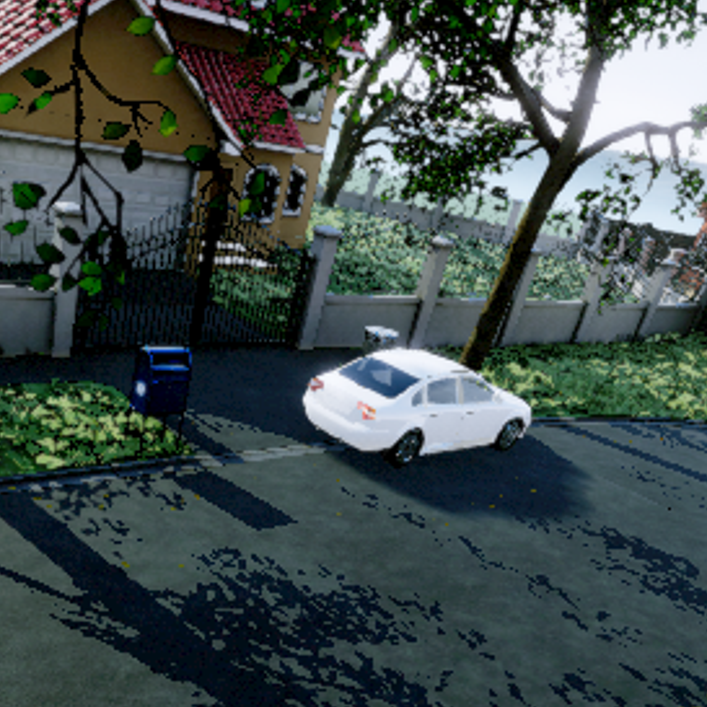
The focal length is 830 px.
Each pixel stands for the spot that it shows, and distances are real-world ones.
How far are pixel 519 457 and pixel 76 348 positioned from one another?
810 cm

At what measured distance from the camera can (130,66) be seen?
18.3 m

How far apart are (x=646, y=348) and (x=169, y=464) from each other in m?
20.3

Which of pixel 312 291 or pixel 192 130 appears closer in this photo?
pixel 312 291

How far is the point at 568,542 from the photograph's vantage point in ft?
39.2

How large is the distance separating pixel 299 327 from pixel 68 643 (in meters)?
12.0

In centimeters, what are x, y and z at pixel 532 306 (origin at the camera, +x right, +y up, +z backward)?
(461, 96, -2434)

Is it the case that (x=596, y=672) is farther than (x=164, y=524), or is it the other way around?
(x=164, y=524)

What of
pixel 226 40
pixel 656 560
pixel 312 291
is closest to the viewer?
pixel 656 560

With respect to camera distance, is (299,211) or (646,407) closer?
(646,407)

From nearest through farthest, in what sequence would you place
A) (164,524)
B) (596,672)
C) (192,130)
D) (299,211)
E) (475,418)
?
1. (596,672)
2. (164,524)
3. (475,418)
4. (192,130)
5. (299,211)

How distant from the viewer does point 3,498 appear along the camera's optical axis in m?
9.08

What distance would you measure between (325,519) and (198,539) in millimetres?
2002

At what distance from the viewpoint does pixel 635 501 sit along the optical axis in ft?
47.0

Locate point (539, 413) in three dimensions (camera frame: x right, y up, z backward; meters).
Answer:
(3.76, -1.43, -18.37)

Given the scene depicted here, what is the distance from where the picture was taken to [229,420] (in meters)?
13.2

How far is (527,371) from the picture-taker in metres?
20.8

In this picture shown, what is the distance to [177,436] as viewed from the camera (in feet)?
39.8

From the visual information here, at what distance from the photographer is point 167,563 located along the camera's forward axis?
28.2 ft

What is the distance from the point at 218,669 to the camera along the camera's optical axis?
704 cm

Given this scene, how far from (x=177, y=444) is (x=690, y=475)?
395 inches

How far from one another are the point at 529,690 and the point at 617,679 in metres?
1.20

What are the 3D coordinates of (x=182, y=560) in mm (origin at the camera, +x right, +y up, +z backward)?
(-1890, -2295, -8741)
